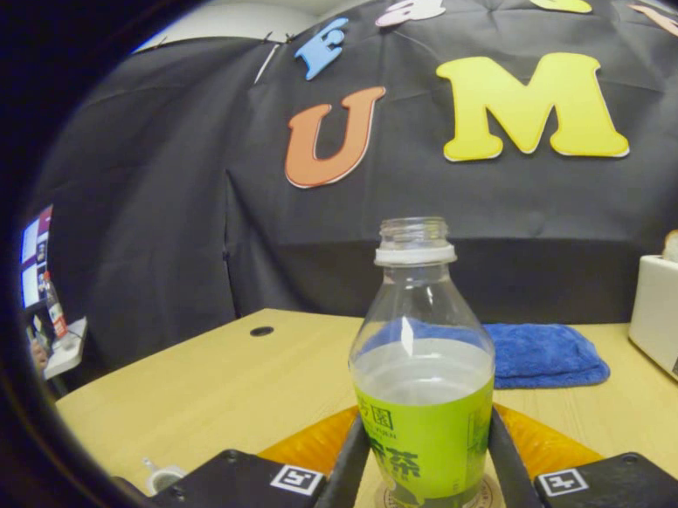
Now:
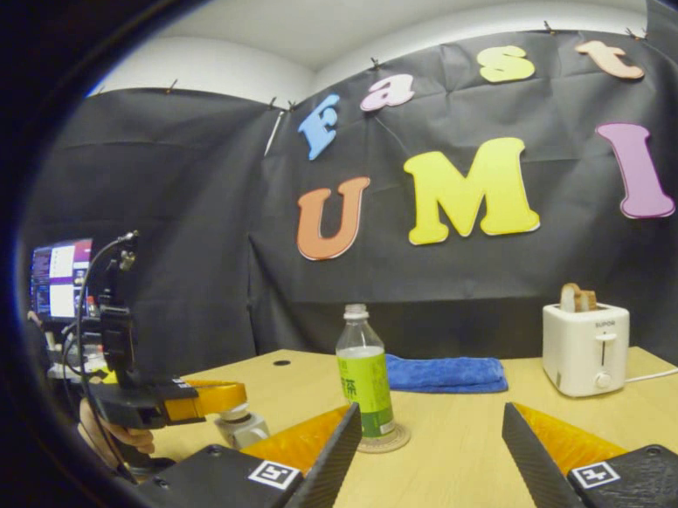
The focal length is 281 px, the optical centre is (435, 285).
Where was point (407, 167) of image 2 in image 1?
[441, 71]
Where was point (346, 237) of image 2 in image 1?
[351, 156]
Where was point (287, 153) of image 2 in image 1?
[280, 78]
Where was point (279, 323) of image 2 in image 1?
[262, 273]
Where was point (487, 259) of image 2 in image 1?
[561, 187]
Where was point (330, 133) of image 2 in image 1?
[335, 51]
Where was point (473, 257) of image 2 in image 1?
[539, 183]
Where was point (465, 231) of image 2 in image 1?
[527, 147]
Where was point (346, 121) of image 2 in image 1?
[355, 39]
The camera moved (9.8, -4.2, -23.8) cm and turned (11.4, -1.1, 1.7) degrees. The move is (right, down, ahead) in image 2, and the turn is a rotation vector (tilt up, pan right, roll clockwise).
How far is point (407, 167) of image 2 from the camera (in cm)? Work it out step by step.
In image 1: (441, 71)
Lens distortion: too large to triangulate
Depth by eye: about 82.3 cm
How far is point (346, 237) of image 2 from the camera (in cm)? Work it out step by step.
In image 1: (351, 156)
Lens distortion: too large to triangulate
Depth by eye: about 90.3 cm
